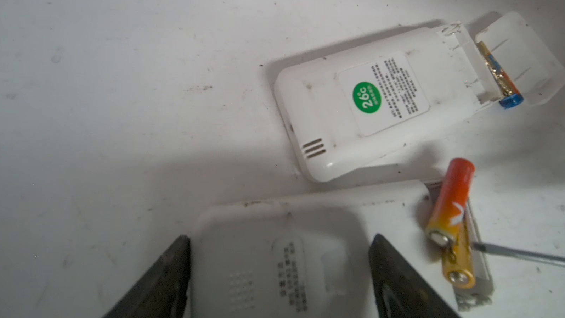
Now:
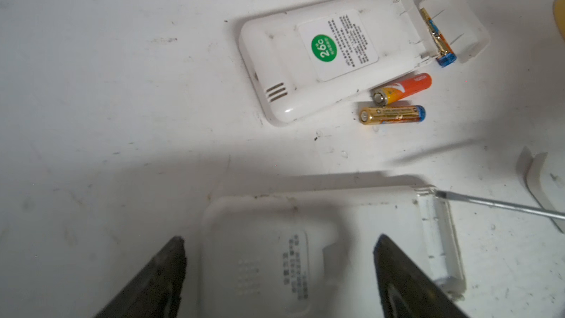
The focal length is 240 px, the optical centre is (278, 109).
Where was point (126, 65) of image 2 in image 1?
[162, 115]
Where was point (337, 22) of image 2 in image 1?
[382, 66]
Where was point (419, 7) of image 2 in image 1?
[476, 41]
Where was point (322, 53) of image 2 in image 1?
[365, 103]
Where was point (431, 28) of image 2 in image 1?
[491, 64]
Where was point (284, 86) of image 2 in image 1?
[322, 142]
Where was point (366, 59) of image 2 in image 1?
[415, 109]
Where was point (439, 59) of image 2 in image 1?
[502, 101]
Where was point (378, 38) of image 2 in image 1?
[429, 82]
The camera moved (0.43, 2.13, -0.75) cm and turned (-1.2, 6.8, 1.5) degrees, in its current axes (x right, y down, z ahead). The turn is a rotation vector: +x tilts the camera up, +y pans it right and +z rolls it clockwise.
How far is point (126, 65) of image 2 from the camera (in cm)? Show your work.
Match in image 1: (162, 115)
Lens distortion: small
With the camera's turn undone = (162, 115) rotated by (1.2, -6.8, -1.5) degrees = (125, 114)
Disparity in y = 114 − 65 = 49 px
Pixels from centre = 114 − 109 = 5 px
Depth = (focal length × move down − pixels from centre × move ahead) / disparity = (240 × 2.13 − 5 × (-0.75)) / 49 = (511.2 − (-3.75)) / 49 = 514.95 / 49 = 10.5 cm
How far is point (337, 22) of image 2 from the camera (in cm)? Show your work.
Match in image 1: (382, 66)
Lens distortion: small
With the camera's turn undone = (382, 66) rotated by (1.2, -6.8, -1.5) degrees = (349, 60)
Disparity in y = 60 − 22 = 38 px
Pixels from centre = 60 − 109 = -49 px
Depth = (focal length × move down − pixels from centre × move ahead) / disparity = (240 × 2.13 − (-49) × (-0.75)) / 38 = (511.2 − 36.75) / 38 = 474.45 / 38 = 12.5 cm
